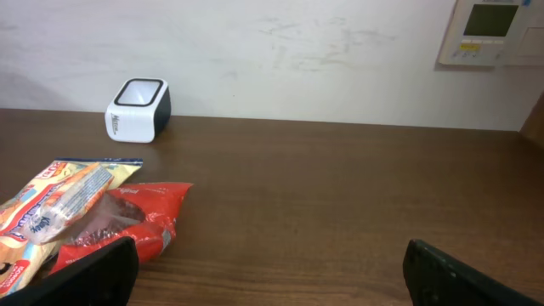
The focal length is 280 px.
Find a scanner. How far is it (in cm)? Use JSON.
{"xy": [138, 108], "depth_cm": 49.1}
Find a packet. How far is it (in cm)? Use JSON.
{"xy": [127, 223], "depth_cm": 27.4}
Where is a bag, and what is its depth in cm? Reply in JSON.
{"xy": [51, 212], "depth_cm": 29.5}
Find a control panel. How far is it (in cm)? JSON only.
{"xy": [488, 31], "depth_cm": 54.6}
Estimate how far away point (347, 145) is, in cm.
53.5
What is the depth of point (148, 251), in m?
0.24
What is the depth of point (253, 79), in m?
0.59
